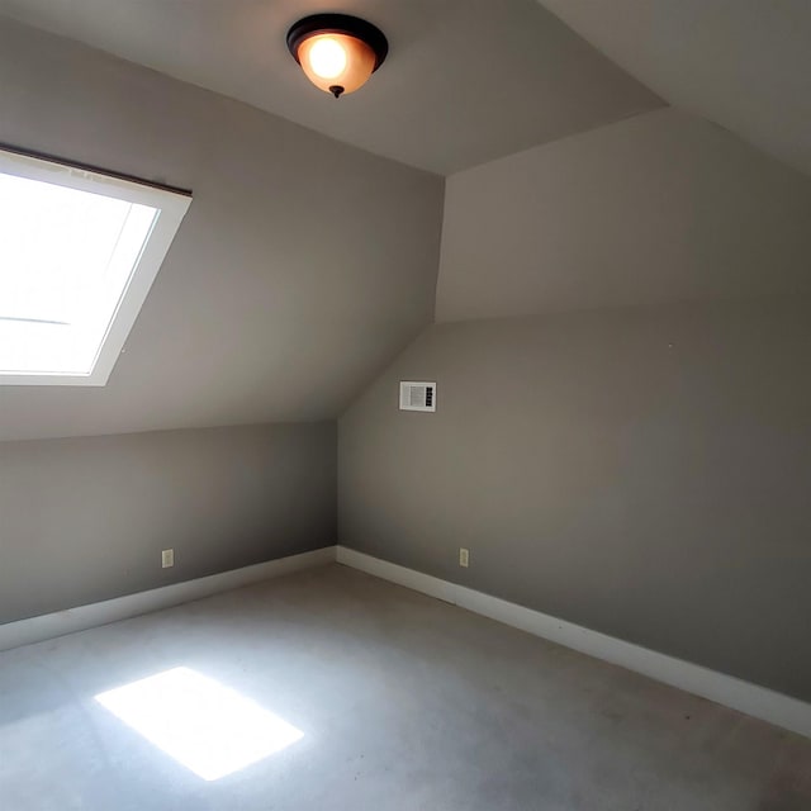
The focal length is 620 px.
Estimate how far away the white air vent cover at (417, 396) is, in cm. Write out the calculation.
Endpoints: (399, 396), (436, 396)
True span ≈ 23.2 cm
Span in pixels = 436 - 399 = 37 px
Depth = focal length * true span / span in pixels = 620 * 23.2 / 37 = 388.8 cm
